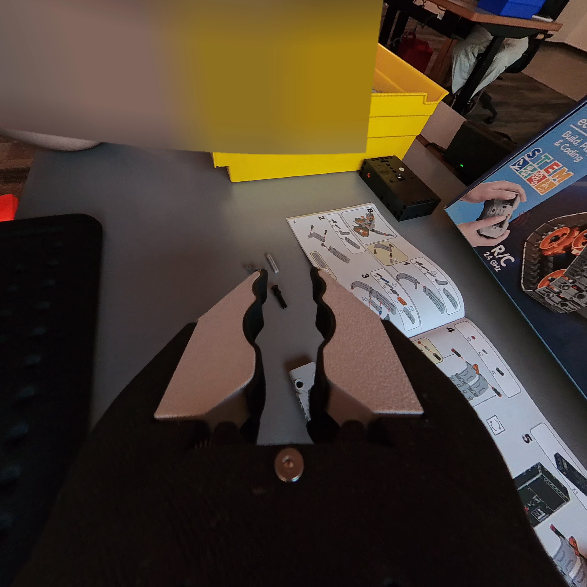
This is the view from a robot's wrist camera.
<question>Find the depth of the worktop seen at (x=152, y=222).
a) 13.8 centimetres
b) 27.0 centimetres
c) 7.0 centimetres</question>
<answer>b)</answer>
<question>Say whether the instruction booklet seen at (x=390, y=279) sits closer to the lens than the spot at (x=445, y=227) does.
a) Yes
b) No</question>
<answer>a)</answer>
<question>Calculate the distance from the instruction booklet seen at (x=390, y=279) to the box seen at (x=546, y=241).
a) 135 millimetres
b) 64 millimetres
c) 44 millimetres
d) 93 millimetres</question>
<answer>a)</answer>
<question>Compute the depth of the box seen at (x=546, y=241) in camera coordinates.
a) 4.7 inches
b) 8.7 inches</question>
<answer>b)</answer>
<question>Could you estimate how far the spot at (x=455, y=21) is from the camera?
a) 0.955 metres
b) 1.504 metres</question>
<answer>b)</answer>
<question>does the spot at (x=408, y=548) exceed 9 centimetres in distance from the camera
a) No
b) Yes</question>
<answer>a)</answer>
